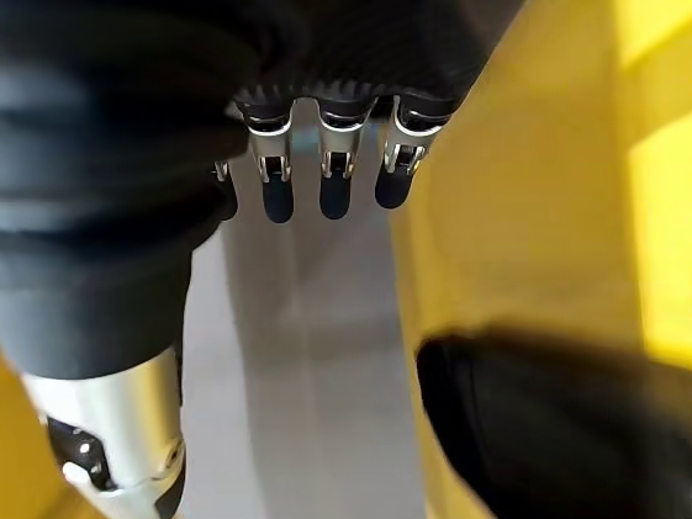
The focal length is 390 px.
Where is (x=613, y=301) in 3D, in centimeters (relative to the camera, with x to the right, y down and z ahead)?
(12.3, 2.0, 19.0)

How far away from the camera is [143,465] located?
2.90 inches

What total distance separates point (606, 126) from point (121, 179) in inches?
8.01

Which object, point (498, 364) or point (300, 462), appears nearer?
point (498, 364)

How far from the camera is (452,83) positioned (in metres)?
0.095

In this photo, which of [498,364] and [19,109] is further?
[498,364]

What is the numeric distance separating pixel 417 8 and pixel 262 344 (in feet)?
1.787

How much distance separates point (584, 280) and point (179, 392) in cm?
20.0

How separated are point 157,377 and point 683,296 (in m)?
0.189

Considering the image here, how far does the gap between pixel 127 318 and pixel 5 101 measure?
3.2cm

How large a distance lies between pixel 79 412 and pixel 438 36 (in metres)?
0.096

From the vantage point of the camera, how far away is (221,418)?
0.571 m

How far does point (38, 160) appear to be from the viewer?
4.3 cm

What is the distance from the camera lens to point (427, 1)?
71 millimetres

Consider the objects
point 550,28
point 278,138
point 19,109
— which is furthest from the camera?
point 550,28

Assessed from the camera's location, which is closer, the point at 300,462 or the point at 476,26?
the point at 476,26

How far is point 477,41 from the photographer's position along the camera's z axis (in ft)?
0.277

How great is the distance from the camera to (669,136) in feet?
0.525

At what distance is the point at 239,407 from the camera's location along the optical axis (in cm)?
57.1

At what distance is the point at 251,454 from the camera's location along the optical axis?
0.571 metres

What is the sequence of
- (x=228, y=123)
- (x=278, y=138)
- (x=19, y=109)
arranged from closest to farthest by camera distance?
(x=19, y=109), (x=228, y=123), (x=278, y=138)

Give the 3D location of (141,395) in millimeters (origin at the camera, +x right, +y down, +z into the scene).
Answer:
(-38, 25, 68)

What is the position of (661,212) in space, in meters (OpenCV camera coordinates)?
(0.124, -0.018, 0.166)
